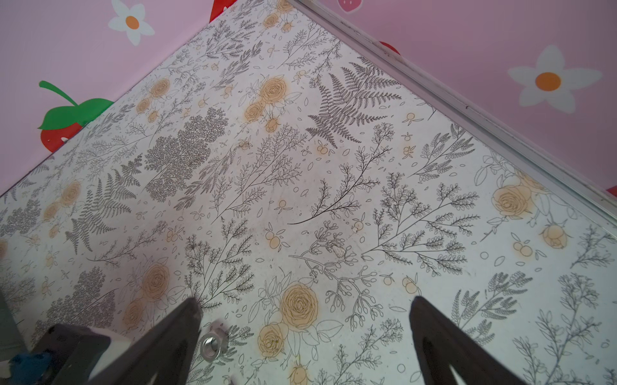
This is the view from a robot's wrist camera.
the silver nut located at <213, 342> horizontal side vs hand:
Left
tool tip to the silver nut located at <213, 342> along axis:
0.07 m
